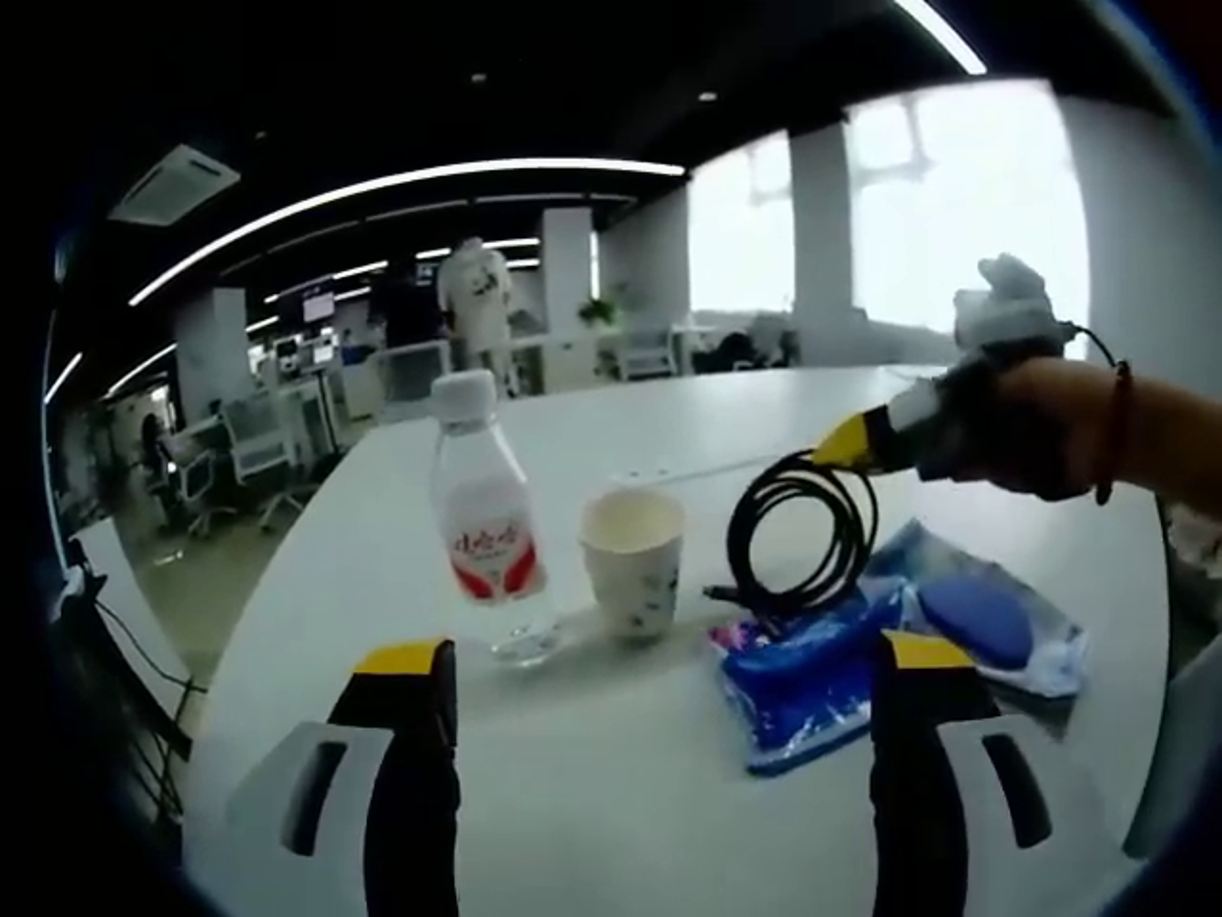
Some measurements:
1. How long is it, the paper cup?
approx. 9.7 cm
2. 2.4 cm wide hole, the paper cup pass or not
Answer yes or no.
no
3. what is distance between the white table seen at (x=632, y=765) and the blue packet seen at (x=860, y=644)
approx. 14.7 cm
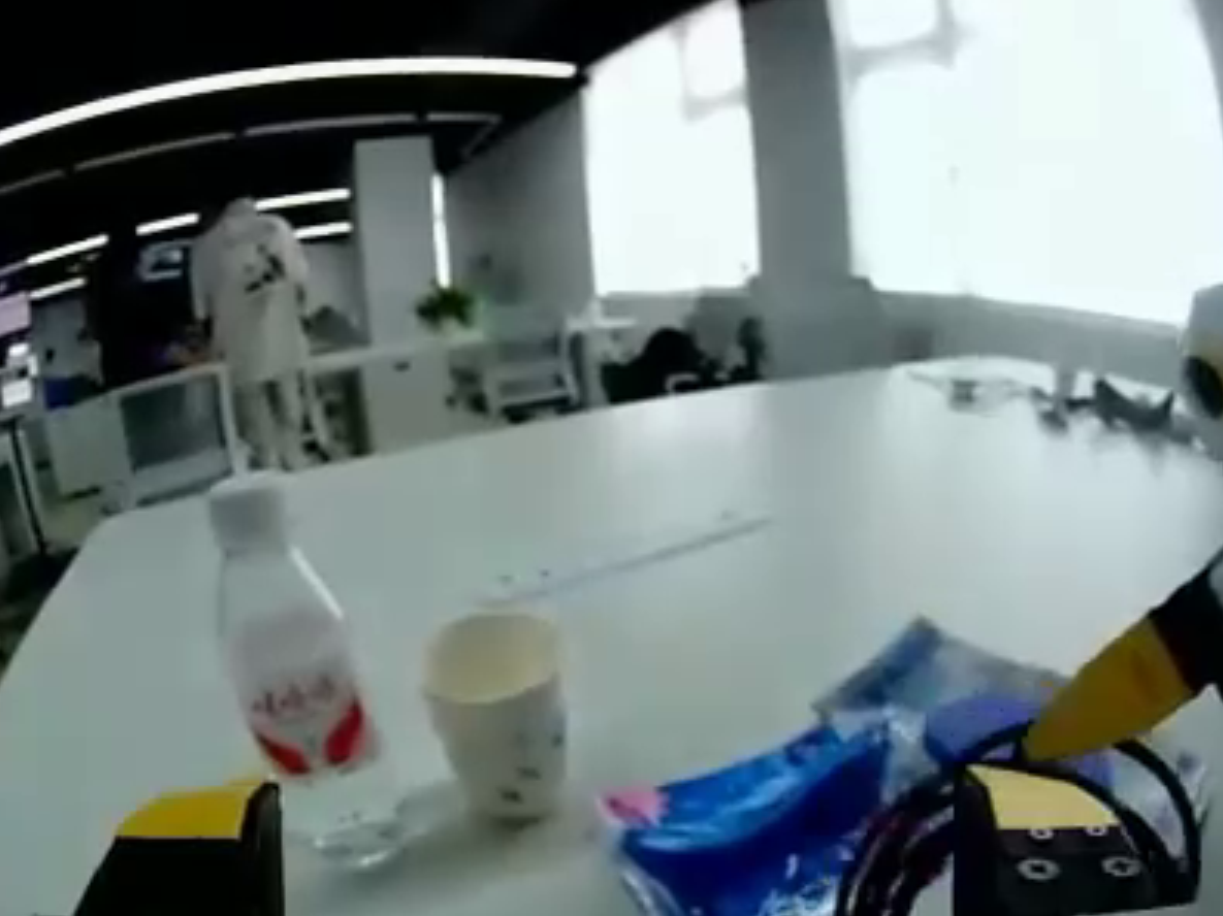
4. what is distance between the white table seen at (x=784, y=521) and the blue packet seen at (x=753, y=846)
approx. 41.9 cm
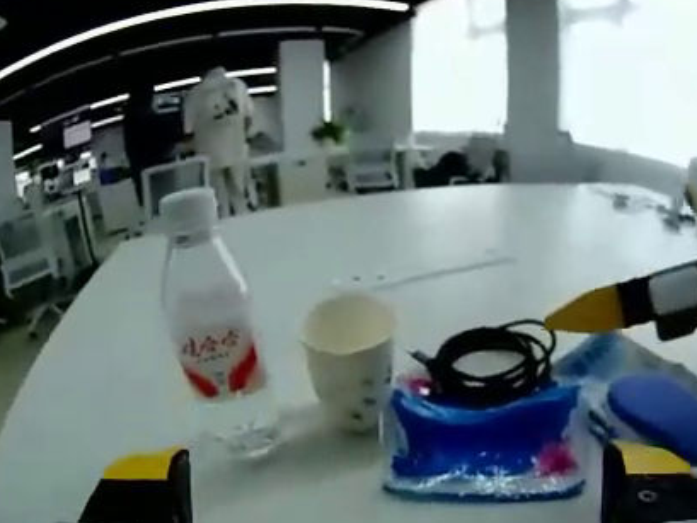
5. what is distance between the blue packet seen at (x=481, y=443) and the paper cup seen at (x=350, y=362)
approx. 10.3 cm
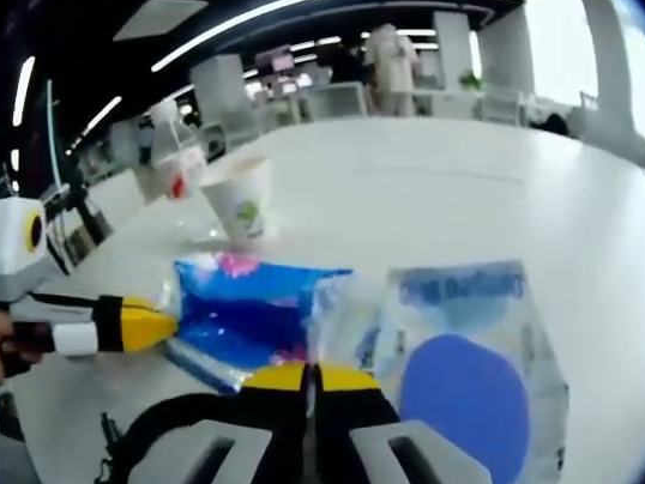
6. what is distance between the blue disc seen at (x=457, y=371) and the blue packet seen at (x=253, y=312)
approx. 12.3 cm
